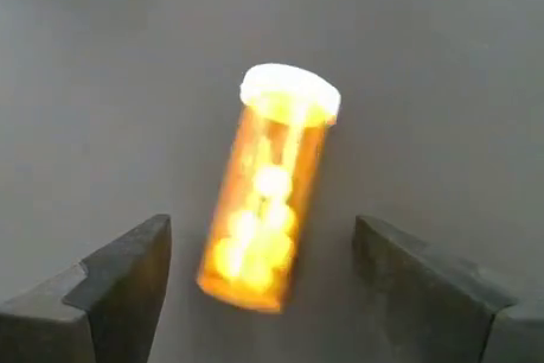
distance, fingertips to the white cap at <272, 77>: 0.045 m
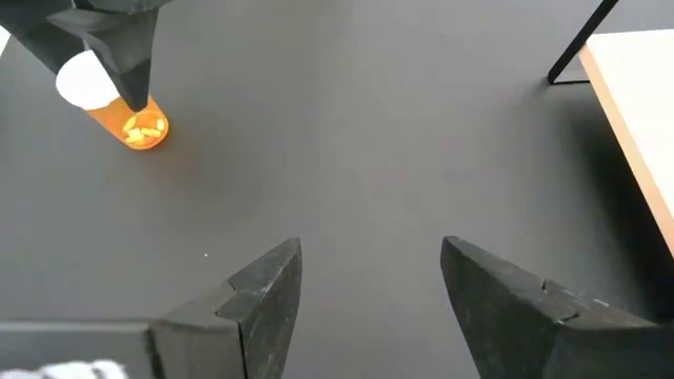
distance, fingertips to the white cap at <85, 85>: 0.226 m
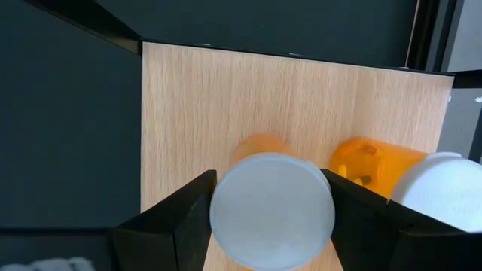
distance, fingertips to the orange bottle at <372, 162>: 0.076 m
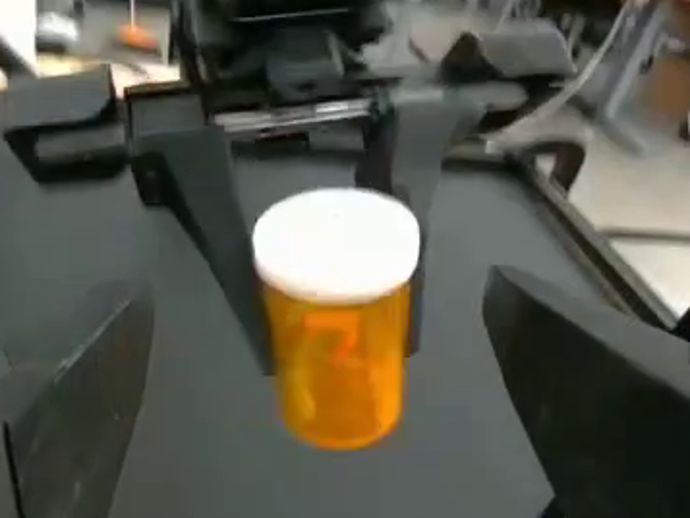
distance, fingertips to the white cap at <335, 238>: 0.053 m
